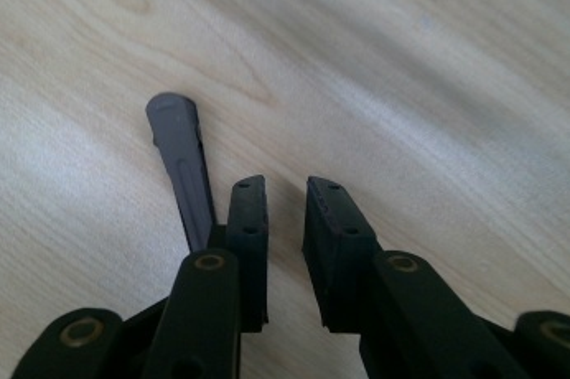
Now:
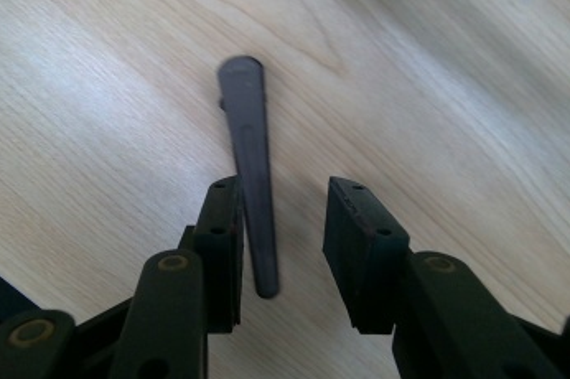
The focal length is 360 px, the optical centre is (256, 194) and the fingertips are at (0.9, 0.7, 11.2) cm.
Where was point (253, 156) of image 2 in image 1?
[192, 191]
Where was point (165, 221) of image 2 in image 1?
[115, 273]
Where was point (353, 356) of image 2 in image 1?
out of view
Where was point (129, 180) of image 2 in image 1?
[69, 229]
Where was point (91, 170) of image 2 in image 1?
[29, 223]
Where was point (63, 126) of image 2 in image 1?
out of view
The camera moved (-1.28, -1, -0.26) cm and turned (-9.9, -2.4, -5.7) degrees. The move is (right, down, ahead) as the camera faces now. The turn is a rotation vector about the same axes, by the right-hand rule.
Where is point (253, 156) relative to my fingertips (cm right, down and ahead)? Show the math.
Match in image 1: (192, 191)
Lens distortion: small
Corrected for the turn = (192, 191) rotated by (9.9, 2.4, 5.7) degrees = (210, 123)
Disparity in x = 210 - 253 = -43 px
Pixels from centre = 210 - 256 = -46 px
Depth = (focal length × move right - pixels from centre × move ahead) / disparity = (360 × (-1.28) - (-46) × (-0.26)) / (-43) = (-460.8 - 11.96) / (-43) = -472.76 / (-43) = 11.0 cm
Right of the camera = (x - centre x) × depth / focal length = (253 - 256) × 11.0 / 360 = -0.1 cm
Down from the camera = (y - centre y) × depth / focal length = (156 - 194) × 11.0 / 360 = -1.2 cm
From the fingertips = (right, down, depth) - fingertips = (-0.1, -1.2, 11.0) - (0.9, 0.7, 11.2) = (-1.0, -1.9, -0.2) cm
Is that point where the fingertips would close? maybe
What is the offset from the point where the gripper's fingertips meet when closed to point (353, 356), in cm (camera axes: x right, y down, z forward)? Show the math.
Match in image 1: out of view, so can't triangulate
Estimated depth ≈ 12.8 cm
Right of the camera = (x - centre x) × depth / focal length = (353 - 256) × 12.8 / 360 = 3.4 cm
Down from the camera = (y - centre y) × depth / focal length = (356 - 194) × 12.8 / 360 = 5.8 cm
From the fingertips = (right, down, depth) - fingertips = (3.4, 5.8, 12.8) - (0.9, 0.7, 11.2) = (2.5, 5.1, 1.6) cm
Is that point where the fingertips would close? no
